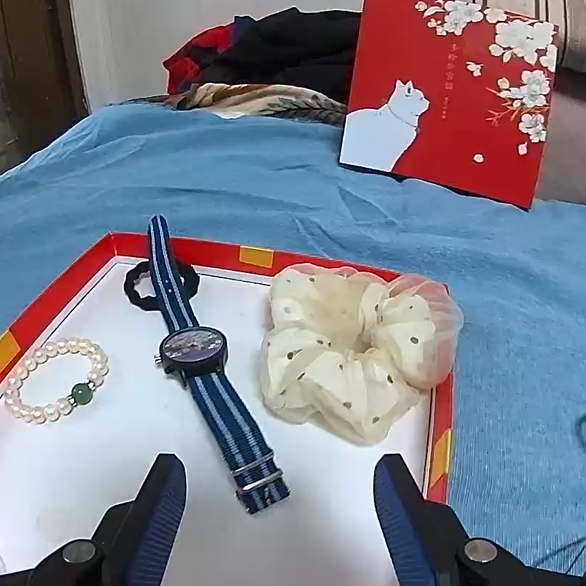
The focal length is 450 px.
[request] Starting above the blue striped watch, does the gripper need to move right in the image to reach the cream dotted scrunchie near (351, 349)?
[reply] Yes.
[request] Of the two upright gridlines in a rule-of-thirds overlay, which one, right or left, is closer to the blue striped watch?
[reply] Left.
